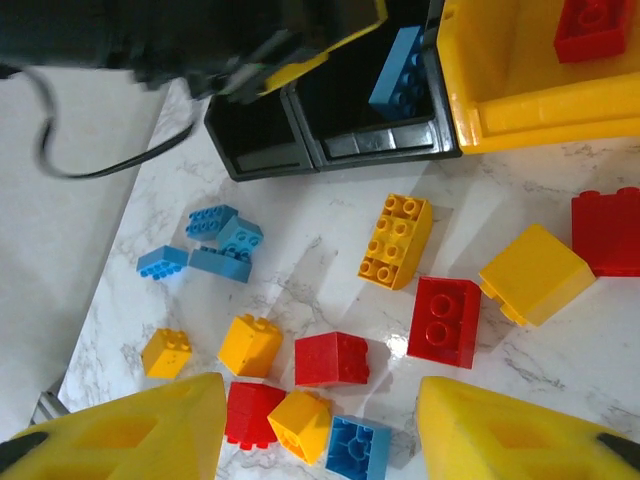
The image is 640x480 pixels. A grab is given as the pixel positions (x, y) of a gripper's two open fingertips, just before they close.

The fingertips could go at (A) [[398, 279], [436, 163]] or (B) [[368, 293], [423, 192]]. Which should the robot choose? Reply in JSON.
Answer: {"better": "B", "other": "finger_hits_object"}

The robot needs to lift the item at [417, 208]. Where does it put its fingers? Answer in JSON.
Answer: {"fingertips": [[379, 298], [422, 193]]}

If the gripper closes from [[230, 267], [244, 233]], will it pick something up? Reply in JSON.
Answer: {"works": false, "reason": "too_narrow"}

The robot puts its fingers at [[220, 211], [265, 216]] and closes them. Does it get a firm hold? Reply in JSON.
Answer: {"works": false, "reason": "slips"}

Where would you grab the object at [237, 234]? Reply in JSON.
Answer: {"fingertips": [[219, 287], [255, 213]]}

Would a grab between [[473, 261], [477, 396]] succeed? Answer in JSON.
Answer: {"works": false, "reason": "blocked"}

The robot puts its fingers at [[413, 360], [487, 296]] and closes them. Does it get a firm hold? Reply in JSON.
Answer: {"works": false, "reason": "blocked"}

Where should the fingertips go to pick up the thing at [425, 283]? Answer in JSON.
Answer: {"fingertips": [[447, 256], [453, 401]]}

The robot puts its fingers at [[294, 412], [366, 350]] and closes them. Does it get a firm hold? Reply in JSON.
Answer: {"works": false, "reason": "blocked"}

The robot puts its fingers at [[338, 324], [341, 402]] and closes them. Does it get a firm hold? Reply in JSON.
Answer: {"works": true}

